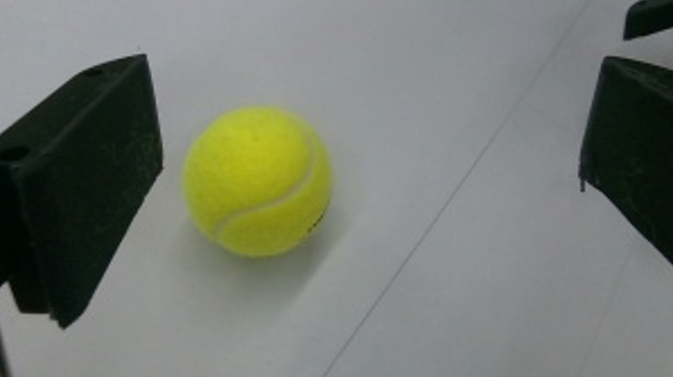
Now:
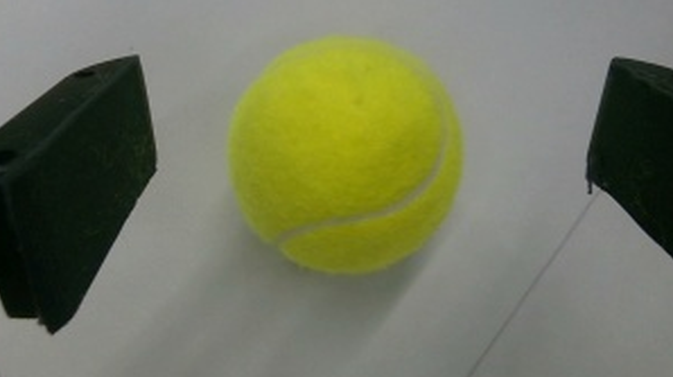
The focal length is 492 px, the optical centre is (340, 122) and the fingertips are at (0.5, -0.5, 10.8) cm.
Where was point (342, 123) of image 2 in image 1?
[246, 151]
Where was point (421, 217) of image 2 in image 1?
[299, 207]
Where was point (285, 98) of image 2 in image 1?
[214, 141]
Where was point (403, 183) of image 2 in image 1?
[284, 183]
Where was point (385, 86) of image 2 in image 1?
[271, 129]
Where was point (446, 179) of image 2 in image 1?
[315, 185]
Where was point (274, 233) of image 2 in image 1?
[211, 226]
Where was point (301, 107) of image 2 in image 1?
[223, 144]
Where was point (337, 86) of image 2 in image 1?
[243, 132]
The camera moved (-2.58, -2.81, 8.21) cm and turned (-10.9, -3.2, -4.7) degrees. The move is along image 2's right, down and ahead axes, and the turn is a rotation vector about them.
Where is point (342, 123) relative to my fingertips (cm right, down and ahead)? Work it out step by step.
Same point in image 1: (246, 151)
Lens distortion: small
With the camera's turn undone = (246, 151) rotated by (10.9, 3.2, 4.7) degrees = (275, 51)
Disparity in y = 51 - 123 = -72 px
Pixels from centre = 51 - 122 = -71 px
Depth = (focal length · move down - pixels from centre · move ahead) / disparity = (492 · (-2.81) - (-71) · 8.21) / (-72) = (-1382.52 - (-582.91)) / (-72) = -799.61 / (-72) = 11.1 cm
Right of the camera = (x - centre x) · depth / focal length = (342 - 340) · 11.1 / 492 = 0.0 cm
Down from the camera = (y - centre y) · depth / focal length = (123 - 122) · 11.1 / 492 = 0.0 cm
Offset = (right, down, depth) - fingertips = (0.0, 0.0, 11.1) - (0.5, -0.5, 10.8) = (-0.5, 0.5, 0.3) cm
Would the fingertips close on that exact spot? yes
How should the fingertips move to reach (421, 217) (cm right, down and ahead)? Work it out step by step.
Same point in image 1: (299, 207)
Lens distortion: small
With the camera's turn undone = (299, 207) rotated by (10.9, 3.2, 4.7) degrees = (324, 110)
Disparity in y = 110 - 217 = -107 px
Pixels from centre = 110 - 122 = -12 px
Depth = (focal length · move down - pixels from centre · move ahead) / disparity = (492 · (-2.81) - (-12) · 8.21) / (-107) = (-1382.52 - (-98.52)) / (-107) = -1284 / (-107) = 12.0 cm
Right of the camera = (x - centre x) · depth / focal length = (421 - 340) · 12.0 / 492 = 2.0 cm
Down from the camera = (y - centre y) · depth / focal length = (217 - 122) · 12.0 / 492 = 2.3 cm
Offset = (right, down, depth) - fingertips = (2.0, 2.3, 12.0) - (0.5, -0.5, 10.8) = (1.5, 2.8, 1.2) cm
Would the fingertips close on that exact spot? no
